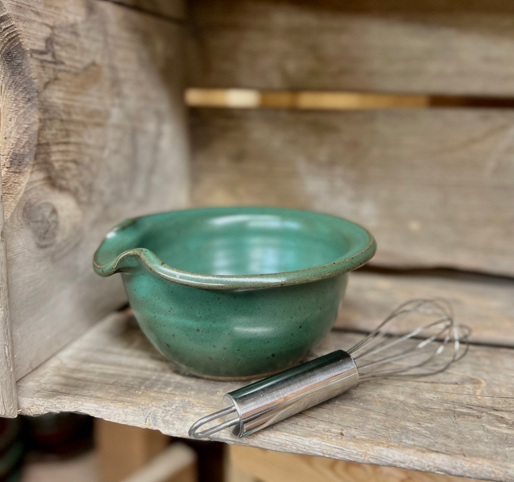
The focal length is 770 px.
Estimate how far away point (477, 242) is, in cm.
60.7
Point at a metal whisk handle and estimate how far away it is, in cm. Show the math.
Location: (281, 396)
Endpoints: (189, 434), (354, 365)
Size in the image = √((354 − 189)² + (434 − 365)²) = 179 px
Actual size ≈ 9.2 cm
Distance from the camera = focal length × actual size / size in the image = 770 × 9.2 / 179 = 39.6 cm
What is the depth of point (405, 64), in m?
0.59
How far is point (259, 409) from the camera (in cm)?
38.5
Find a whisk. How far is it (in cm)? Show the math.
Location: (347, 369)
Endpoints: (189, 433), (462, 326)
Size in the image = √((462 − 189)² + (433 − 326)²) = 293 px
Actual size ≈ 17.0 cm
Distance from the camera = focal length × actual size / size in the image = 770 × 17.0 / 293 = 44.7 cm
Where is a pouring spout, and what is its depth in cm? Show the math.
Location: (119, 250)
Endpoints: (100, 275), (136, 219)
Size in the image = √((136 − 100)² + (275 − 219)²) = 67 px
Actual size ≈ 3.7 cm
Distance from the camera = focal length × actual size / size in the image = 770 × 3.7 / 67 = 42.5 cm
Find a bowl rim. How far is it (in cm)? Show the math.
Location: (235, 278)
Endpoints: (93, 257), (372, 255)
Size in the image = √((372 − 93)² + (257 − 255)²) = 279 px
Actual size ≈ 14.3 cm
Distance from the camera = focal length × actual size / size in the image = 770 × 14.3 / 279 = 39.5 cm
